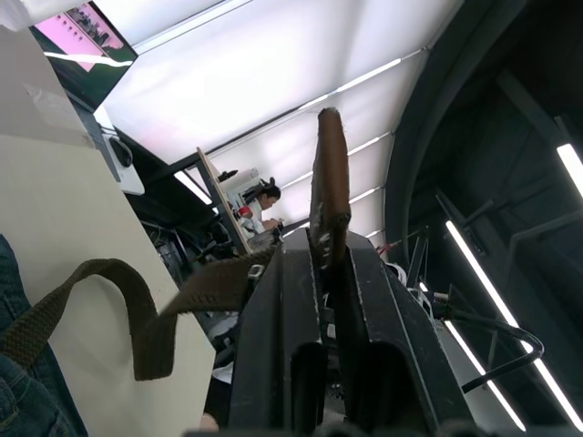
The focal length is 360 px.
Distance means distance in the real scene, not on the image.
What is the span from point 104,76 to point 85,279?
866 millimetres

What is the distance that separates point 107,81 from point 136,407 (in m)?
0.978

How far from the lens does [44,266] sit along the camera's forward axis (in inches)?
12.00

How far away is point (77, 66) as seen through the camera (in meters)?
0.933

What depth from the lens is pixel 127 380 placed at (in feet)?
1.109

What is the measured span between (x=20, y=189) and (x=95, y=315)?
0.134m

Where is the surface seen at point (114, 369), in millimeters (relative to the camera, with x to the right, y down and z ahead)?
(-159, 143, 328)

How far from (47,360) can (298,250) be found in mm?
264

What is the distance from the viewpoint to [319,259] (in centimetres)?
7.9

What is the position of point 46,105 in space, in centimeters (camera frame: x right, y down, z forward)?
(-31.4, -14.0, 46.9)

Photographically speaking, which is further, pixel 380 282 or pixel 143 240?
pixel 143 240

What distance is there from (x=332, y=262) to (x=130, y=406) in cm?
33.3

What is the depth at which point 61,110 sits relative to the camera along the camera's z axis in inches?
19.95

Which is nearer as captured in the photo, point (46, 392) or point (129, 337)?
point (46, 392)

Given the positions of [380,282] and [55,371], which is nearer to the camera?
[380,282]

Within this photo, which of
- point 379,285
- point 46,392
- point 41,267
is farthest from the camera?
point 41,267

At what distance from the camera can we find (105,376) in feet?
1.017

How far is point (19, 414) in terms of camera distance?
7.62 inches

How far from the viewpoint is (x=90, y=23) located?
89.4 centimetres

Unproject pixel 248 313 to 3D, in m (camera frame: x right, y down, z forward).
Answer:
(-0.007, 0.019, 0.067)

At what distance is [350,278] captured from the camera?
2.78 inches

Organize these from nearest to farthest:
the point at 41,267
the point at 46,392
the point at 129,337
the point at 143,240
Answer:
the point at 46,392, the point at 41,267, the point at 129,337, the point at 143,240
